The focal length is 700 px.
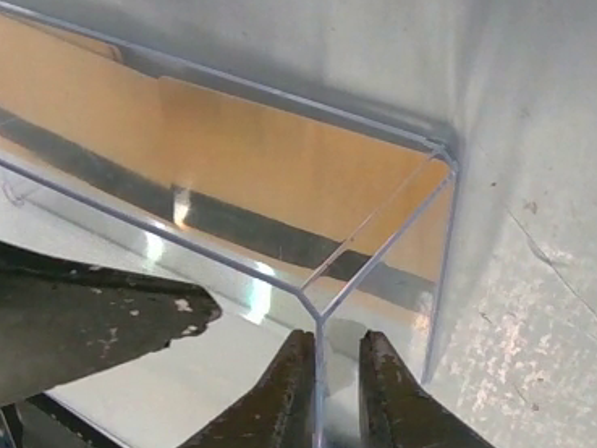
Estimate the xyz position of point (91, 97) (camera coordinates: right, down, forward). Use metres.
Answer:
(-0.065, -0.039, 0.226)

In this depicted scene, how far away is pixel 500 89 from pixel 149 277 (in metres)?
0.095

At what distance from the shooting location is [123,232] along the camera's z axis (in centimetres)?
25.7

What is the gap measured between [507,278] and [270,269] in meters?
0.077

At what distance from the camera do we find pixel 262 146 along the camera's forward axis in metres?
0.194

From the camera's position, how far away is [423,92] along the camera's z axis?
16.0 cm

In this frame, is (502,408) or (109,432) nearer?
(502,408)

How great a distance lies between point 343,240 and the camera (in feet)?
0.635

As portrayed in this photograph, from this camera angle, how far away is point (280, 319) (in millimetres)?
233

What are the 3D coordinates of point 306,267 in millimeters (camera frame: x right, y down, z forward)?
(3, 13, 209)

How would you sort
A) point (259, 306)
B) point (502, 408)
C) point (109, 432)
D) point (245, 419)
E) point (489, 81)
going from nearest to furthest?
point (245, 419) < point (489, 81) < point (502, 408) < point (259, 306) < point (109, 432)

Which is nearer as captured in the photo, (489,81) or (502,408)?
(489,81)

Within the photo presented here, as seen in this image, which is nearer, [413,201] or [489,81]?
[489,81]

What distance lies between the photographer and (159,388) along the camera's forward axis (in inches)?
12.45

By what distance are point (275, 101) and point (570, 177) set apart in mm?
79

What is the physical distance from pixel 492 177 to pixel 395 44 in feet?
0.123

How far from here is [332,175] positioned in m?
0.185

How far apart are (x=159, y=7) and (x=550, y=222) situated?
118 mm

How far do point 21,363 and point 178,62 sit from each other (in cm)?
9.1

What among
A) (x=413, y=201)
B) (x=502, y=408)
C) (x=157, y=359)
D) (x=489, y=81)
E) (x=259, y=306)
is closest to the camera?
(x=489, y=81)

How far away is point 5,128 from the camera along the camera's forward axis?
26.5cm

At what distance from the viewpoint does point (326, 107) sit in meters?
0.178

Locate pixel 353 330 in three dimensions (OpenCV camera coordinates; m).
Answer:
(0.017, 0.033, 0.215)
